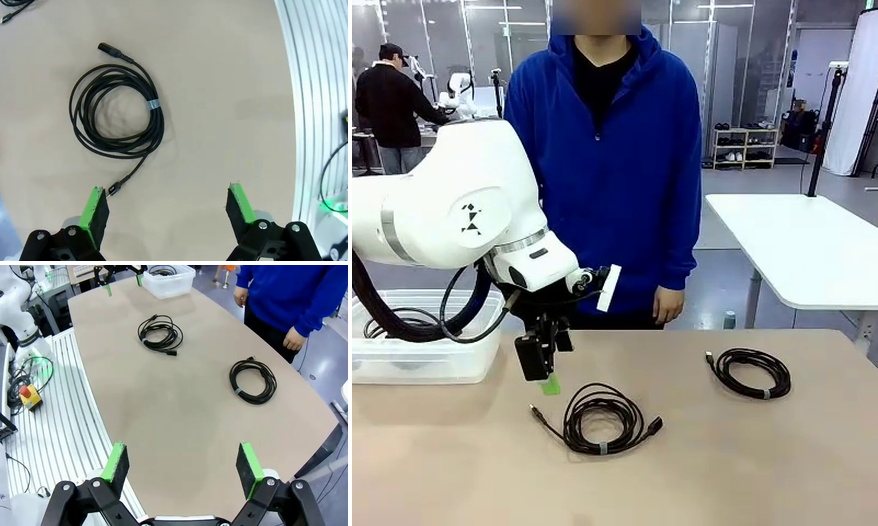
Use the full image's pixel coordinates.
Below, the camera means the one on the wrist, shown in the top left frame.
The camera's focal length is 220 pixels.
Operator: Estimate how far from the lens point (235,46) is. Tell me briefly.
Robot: 29.3cm, roughly.
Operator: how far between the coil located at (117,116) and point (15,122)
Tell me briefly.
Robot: Close to 20.6cm.
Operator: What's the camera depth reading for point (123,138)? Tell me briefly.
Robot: It's 31.1cm away.
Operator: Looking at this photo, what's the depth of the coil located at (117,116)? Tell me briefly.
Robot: It's roughly 31.5cm from the lens.
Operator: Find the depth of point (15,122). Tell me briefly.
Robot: Its depth is about 32.3cm.
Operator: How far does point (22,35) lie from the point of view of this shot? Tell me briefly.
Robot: I'd say 29.4cm.
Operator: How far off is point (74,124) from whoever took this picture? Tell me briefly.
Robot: About 30.9cm from the camera.
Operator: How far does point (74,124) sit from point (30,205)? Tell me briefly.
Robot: Around 21.5cm.
